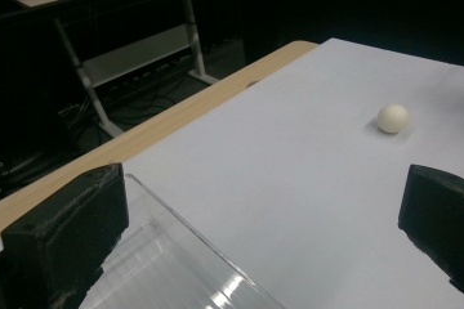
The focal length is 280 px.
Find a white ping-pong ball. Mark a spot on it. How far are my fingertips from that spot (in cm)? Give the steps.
Where the fingertips would meet: at (262, 173), depth ~ 11.4 cm
White ping-pong ball: at (392, 117), depth ~ 37.7 cm
Ahead = object depth - fingertip depth = 37.7 - 11.4 = 26.3 cm
Right of the fingertips ~ 19.9 cm
Down from the fingertips ~ -5.7 cm
Total distance = sqrt(ahead**2 + right**2 + down**2) = sqrt(26.3**2 + 19.9**2 + (-5.7)**2) = 33.5 cm
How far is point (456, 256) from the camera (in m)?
0.060
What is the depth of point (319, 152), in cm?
38.7
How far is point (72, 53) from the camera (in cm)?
138.0
